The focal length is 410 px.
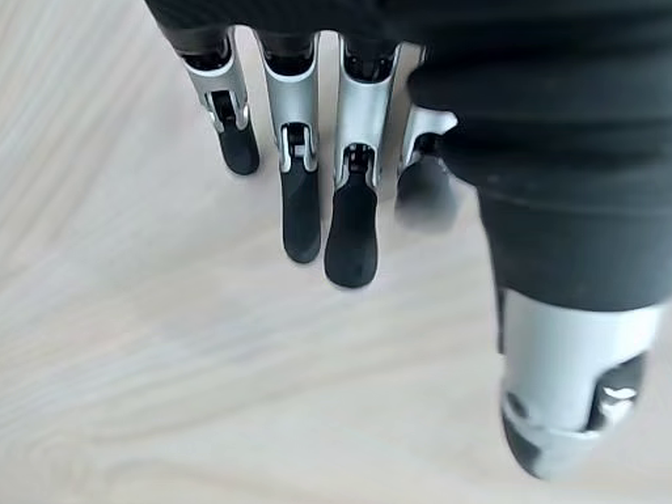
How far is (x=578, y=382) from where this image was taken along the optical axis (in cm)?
6.7

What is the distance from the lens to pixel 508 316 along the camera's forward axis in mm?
71

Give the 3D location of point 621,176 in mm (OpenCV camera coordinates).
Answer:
(33, -9, 48)

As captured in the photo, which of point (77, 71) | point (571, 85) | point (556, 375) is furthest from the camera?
point (77, 71)

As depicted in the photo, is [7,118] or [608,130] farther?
[7,118]

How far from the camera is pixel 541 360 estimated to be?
0.224ft

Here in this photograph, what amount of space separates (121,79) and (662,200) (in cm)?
27.7

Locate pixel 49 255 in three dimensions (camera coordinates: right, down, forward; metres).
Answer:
(-0.227, 0.003, 0.321)

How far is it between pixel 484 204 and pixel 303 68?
101 mm

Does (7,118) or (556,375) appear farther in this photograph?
(7,118)

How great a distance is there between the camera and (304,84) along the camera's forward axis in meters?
0.15

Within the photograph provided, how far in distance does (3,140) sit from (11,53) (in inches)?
2.64

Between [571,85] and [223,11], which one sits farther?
[223,11]

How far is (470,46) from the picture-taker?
5.5 centimetres

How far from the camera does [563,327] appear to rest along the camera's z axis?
63 mm

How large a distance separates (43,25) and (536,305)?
0.30 metres

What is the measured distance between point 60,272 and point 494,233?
35.5 centimetres

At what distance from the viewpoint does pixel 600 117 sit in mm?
47

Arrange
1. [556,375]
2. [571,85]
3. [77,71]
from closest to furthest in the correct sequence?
[571,85]
[556,375]
[77,71]

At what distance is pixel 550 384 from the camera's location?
0.07 m

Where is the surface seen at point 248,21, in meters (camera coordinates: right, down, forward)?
(-0.017, -0.044, 0.078)

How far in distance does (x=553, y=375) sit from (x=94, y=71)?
284mm

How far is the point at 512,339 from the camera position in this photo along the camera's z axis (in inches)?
2.83
